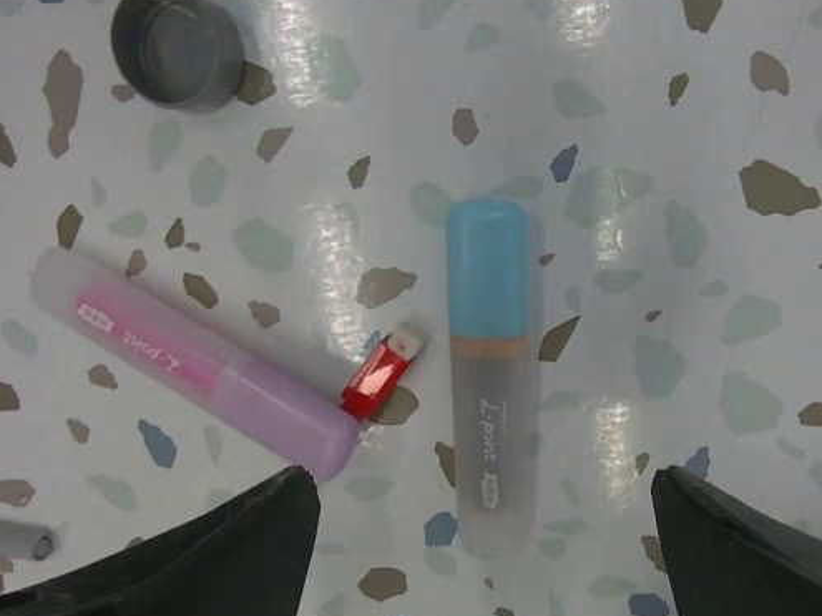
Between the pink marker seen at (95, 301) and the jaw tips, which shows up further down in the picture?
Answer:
The jaw tips are further down in the picture.
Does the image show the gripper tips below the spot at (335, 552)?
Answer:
No.
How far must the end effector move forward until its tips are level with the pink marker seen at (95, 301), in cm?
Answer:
Something like 7.2 cm.
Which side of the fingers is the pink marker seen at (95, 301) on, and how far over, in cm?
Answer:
Probably 12.3 cm left.
